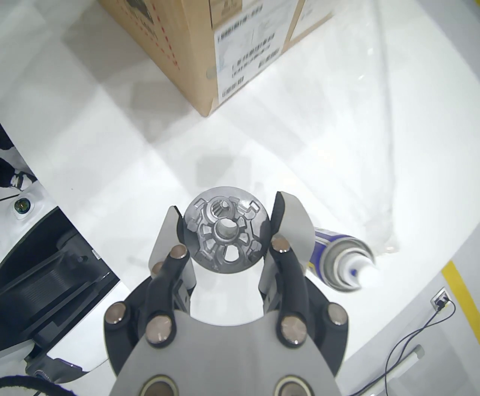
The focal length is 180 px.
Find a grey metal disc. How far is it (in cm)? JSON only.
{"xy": [220, 245], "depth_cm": 10.4}
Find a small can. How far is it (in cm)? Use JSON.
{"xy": [342, 260], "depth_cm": 12.7}
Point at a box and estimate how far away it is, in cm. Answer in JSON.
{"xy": [210, 47], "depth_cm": 12.8}
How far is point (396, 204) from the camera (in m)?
0.234
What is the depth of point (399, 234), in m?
0.234
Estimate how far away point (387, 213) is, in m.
0.234
